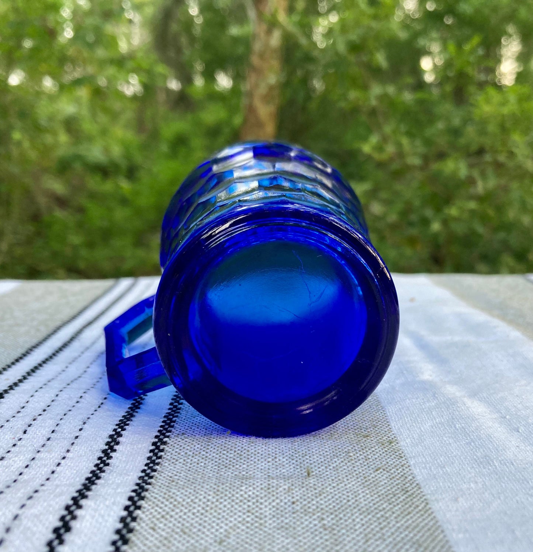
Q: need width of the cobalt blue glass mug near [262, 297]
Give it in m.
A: about 0.082 metres
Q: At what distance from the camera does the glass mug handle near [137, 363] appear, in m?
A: about 0.286 metres
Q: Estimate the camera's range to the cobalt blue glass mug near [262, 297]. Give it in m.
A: about 0.264 metres
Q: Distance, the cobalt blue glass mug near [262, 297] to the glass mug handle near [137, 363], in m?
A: about 0.057 metres
